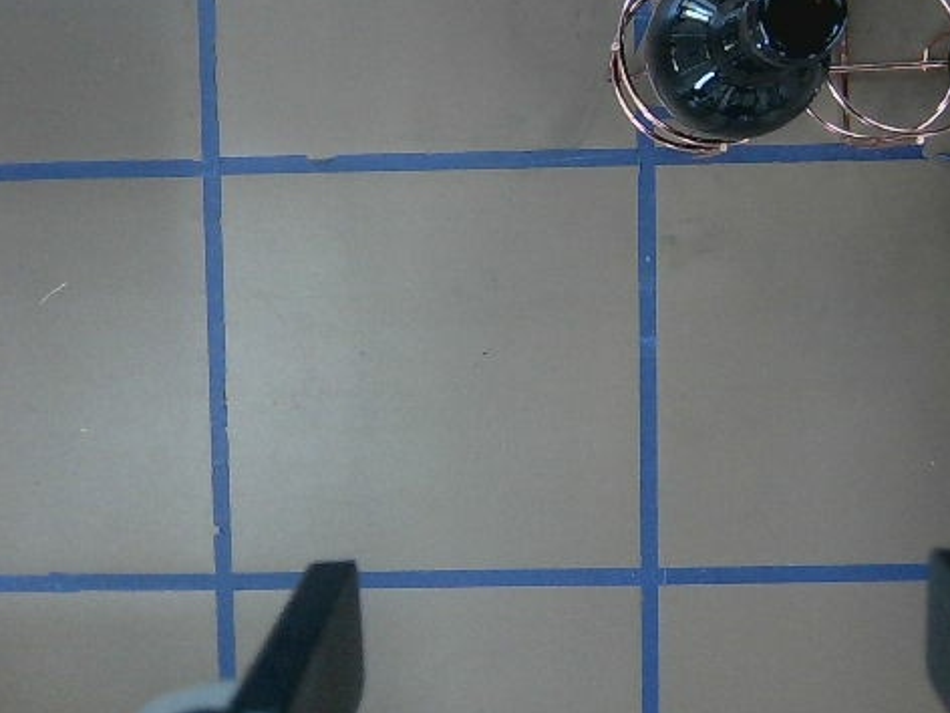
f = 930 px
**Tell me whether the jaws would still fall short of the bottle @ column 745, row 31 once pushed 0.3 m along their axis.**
no

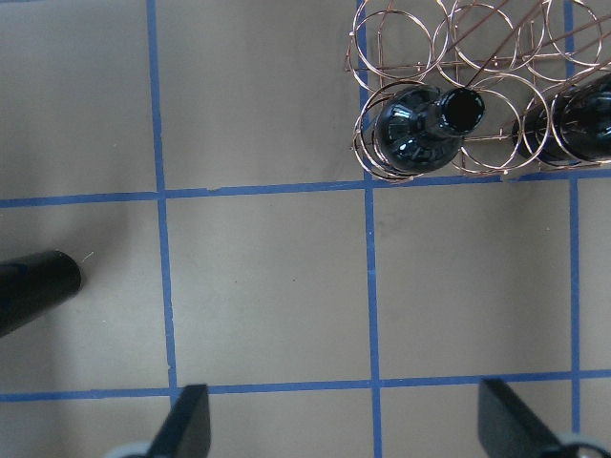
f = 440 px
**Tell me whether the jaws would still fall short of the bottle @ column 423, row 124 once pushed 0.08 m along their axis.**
yes

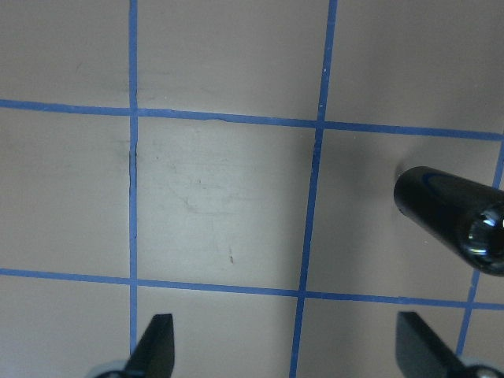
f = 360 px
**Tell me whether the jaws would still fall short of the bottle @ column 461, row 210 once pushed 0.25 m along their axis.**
no

